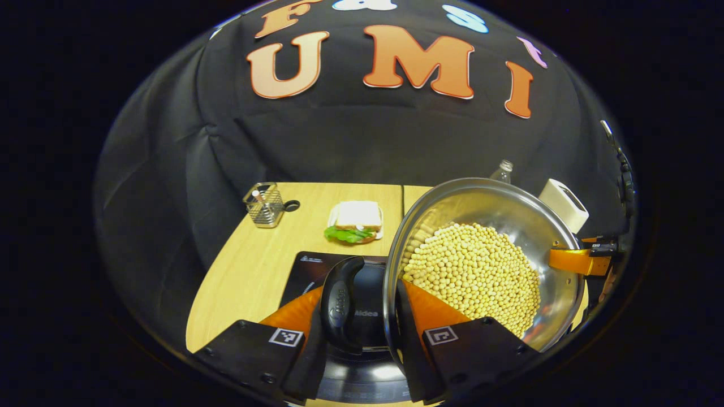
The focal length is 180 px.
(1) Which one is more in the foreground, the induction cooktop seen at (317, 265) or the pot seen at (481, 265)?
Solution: the pot
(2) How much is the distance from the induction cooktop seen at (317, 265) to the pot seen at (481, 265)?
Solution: Straight line: 0.247 metres.
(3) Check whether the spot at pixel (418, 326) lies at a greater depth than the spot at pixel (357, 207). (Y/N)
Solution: N
